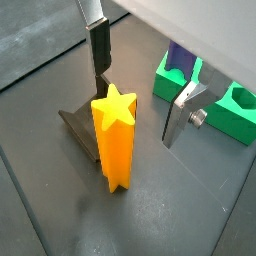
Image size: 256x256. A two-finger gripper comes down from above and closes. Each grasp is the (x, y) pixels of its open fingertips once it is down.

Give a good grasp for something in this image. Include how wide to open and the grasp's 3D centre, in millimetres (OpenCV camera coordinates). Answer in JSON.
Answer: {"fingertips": [[85, 131], [144, 126]], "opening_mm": 75, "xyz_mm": [-12, 1, 198]}

